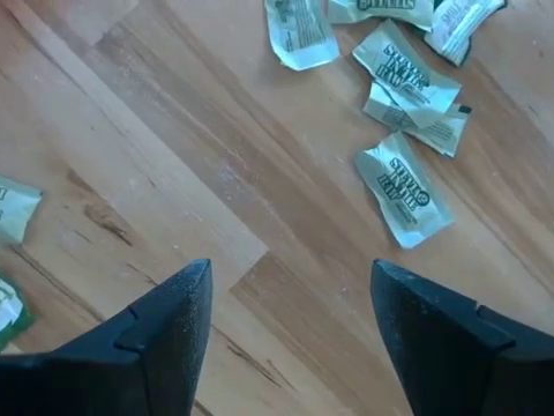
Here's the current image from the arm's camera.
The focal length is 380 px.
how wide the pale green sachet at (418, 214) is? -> My estimate is 3.0 cm.
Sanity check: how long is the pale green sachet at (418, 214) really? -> It measures roughly 6.0 cm.
